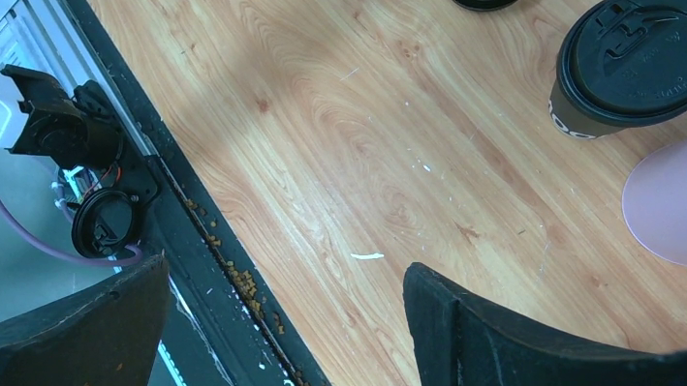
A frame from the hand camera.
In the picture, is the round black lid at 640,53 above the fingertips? Yes.
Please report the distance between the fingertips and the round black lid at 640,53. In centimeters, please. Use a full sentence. The distance from the fingertips to the round black lid at 640,53 is 27.9 centimeters.
